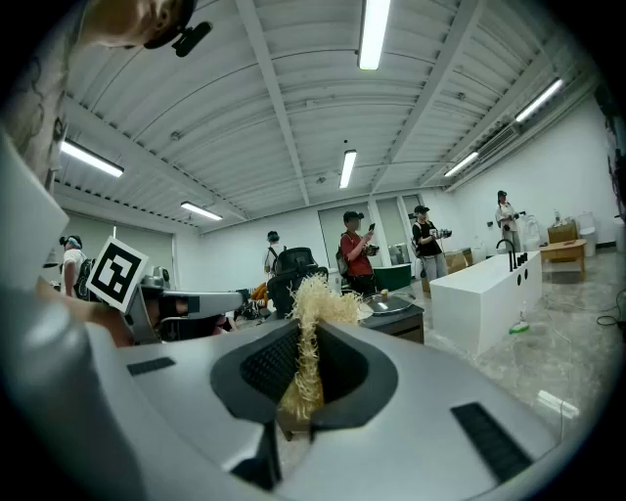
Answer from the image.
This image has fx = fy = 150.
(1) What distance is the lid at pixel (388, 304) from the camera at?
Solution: 0.67 m
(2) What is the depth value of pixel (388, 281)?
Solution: 3.29 m
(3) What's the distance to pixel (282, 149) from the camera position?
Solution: 2.10 m
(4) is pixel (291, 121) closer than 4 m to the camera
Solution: yes
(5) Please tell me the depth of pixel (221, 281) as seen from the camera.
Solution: 4.17 m
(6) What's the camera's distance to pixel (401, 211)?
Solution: 4.09 m
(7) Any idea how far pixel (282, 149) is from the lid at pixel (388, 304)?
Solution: 2.50 m
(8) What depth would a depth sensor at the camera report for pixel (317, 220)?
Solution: 4.24 m
